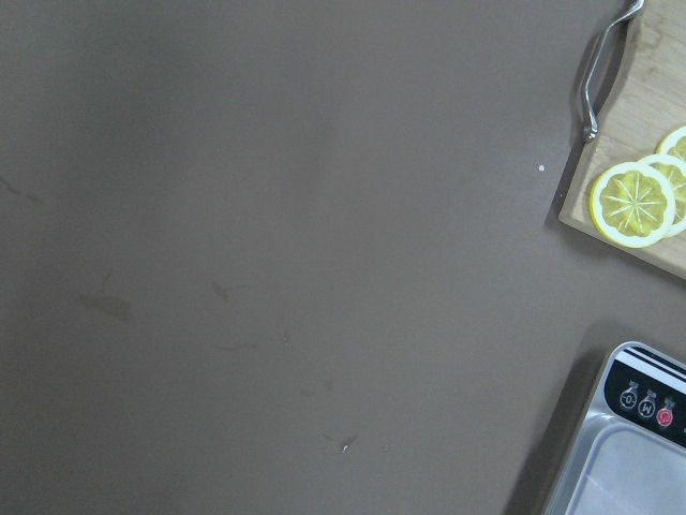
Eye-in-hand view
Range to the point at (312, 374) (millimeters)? 329 millimeters
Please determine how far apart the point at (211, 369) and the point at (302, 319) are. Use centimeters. 6.7 centimeters
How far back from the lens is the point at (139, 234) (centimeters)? 32.2 centimeters
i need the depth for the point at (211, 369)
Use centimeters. 32.2 centimeters
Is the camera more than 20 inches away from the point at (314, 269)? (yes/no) no
